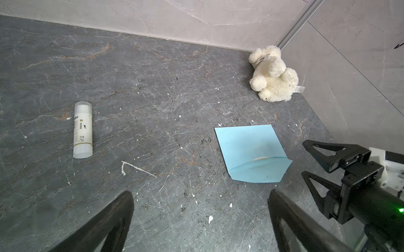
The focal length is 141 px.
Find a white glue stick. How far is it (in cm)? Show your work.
Position in the image: (83, 130)
Edges: (83, 158), (84, 101)
Size in pixels = √((84 − 83)² + (158 − 101)²) = 57 px
Real size ≈ 9.9 cm
Depth = focal length × real size / size in pixels = 141 × 9.9 / 57 = 24.5 cm
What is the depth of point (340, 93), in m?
0.595
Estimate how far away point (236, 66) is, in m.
0.571
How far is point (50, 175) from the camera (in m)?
0.218
